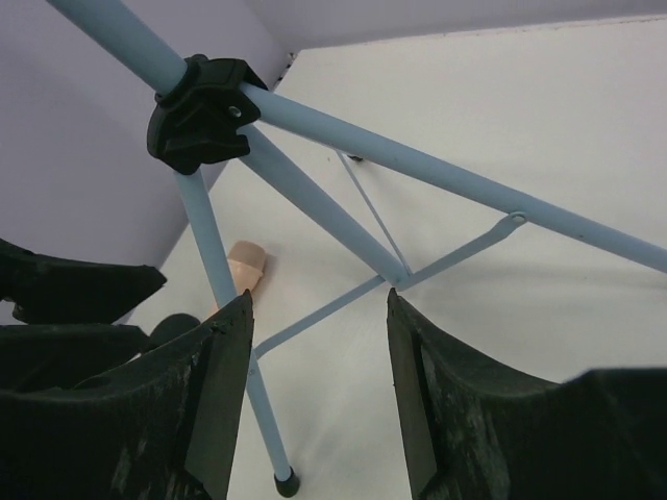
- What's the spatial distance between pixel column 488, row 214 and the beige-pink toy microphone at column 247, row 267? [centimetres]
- 26.8 centimetres
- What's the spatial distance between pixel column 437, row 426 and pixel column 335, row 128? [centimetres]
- 14.0 centimetres
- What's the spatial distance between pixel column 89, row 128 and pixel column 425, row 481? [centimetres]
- 66.3 centimetres
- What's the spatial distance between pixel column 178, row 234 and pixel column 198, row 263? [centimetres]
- 14.9 centimetres
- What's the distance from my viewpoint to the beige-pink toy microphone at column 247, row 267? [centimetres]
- 47.5 centimetres
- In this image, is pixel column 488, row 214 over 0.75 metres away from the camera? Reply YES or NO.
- NO
